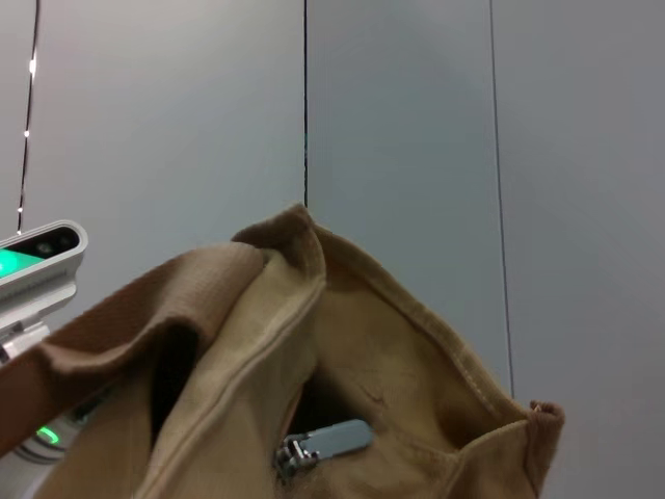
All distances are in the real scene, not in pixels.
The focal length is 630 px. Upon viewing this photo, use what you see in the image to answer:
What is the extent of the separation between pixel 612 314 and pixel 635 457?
117 mm

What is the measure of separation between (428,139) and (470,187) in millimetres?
96

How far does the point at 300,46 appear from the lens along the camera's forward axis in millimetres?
990

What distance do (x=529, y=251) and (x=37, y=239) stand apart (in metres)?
0.442

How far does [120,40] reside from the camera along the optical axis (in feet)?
2.753

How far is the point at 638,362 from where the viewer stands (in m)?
0.524

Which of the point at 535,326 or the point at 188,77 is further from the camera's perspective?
the point at 188,77

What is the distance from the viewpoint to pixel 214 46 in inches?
35.90

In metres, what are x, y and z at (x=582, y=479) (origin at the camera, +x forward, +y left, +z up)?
(0.552, -0.211, -0.199)

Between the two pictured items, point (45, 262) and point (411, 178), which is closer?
point (45, 262)

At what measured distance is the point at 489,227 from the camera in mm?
660

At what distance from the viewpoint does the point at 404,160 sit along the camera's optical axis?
0.784 metres

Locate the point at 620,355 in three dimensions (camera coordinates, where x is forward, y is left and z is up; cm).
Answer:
(53.5, -23.7, -8.8)

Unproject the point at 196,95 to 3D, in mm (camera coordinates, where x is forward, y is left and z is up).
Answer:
(889, 201, 219)

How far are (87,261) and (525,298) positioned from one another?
1.720ft

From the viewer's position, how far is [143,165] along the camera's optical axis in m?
0.838

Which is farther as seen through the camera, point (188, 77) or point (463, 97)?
point (188, 77)

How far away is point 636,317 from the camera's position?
527 mm

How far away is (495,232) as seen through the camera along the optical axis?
0.653 m

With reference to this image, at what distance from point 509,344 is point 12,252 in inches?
18.04

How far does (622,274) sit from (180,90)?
2.034 feet

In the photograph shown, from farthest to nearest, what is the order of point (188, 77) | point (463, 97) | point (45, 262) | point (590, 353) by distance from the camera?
point (188, 77), point (463, 97), point (590, 353), point (45, 262)

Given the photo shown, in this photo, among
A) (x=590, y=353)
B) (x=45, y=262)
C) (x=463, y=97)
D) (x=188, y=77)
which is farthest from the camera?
(x=188, y=77)
